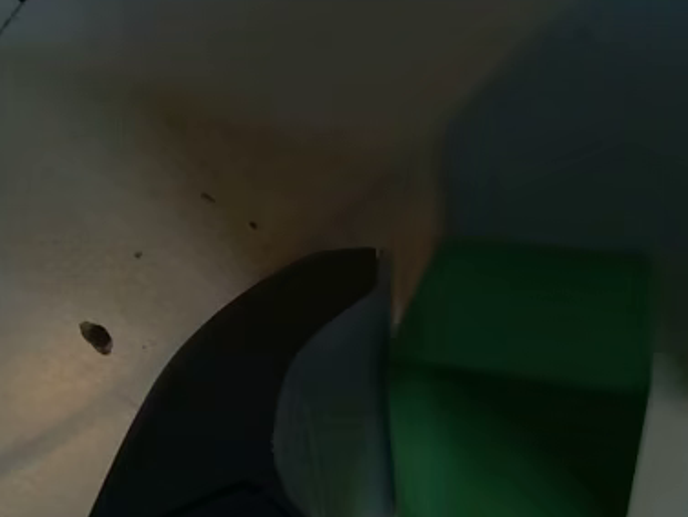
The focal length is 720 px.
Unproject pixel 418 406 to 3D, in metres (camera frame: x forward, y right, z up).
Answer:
(0.107, 0.011, -0.023)

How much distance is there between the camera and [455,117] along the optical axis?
0.129 metres

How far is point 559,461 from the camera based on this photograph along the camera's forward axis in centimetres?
10.2

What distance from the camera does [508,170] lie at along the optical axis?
0.130 meters

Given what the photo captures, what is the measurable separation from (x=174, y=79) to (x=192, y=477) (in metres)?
0.093

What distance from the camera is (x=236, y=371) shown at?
8.9 cm

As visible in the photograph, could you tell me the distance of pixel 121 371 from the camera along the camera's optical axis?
198 millimetres

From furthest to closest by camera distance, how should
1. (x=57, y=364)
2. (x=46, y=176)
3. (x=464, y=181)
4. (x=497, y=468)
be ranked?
1. (x=57, y=364)
2. (x=46, y=176)
3. (x=464, y=181)
4. (x=497, y=468)

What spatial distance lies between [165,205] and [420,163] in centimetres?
6.1

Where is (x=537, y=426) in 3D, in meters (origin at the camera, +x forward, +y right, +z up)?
(0.101, 0.028, -0.025)

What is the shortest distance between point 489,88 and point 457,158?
0.56 inches

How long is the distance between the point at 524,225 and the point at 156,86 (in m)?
0.078

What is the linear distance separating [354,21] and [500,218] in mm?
44

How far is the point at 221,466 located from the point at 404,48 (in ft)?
0.265

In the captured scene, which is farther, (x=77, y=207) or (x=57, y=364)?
(x=57, y=364)

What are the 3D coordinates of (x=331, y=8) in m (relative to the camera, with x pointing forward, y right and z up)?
(0.127, -0.002, 0.043)

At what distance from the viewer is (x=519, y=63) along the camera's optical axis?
120mm

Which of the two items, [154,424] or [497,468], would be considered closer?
[154,424]

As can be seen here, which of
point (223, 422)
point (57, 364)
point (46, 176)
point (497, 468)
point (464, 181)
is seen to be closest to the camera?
point (223, 422)

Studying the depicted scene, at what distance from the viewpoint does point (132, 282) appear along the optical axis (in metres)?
0.179

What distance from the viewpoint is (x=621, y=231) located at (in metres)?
0.128

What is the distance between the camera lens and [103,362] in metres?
0.199

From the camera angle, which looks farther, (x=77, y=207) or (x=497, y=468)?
(x=77, y=207)
